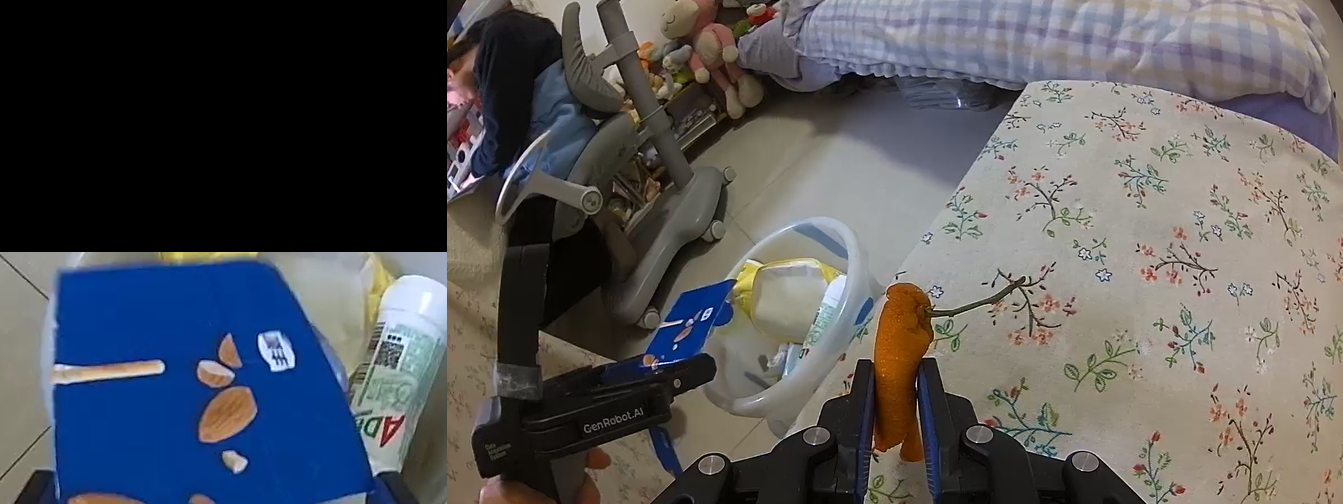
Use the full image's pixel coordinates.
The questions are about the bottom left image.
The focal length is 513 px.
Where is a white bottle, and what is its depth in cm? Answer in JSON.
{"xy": [403, 360], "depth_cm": 19.6}
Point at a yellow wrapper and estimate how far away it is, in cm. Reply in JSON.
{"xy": [320, 252], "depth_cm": 20.1}
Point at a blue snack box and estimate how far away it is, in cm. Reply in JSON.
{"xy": [195, 435], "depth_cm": 11.2}
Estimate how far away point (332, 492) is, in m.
0.106
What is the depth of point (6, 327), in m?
0.492
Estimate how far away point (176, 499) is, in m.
0.102
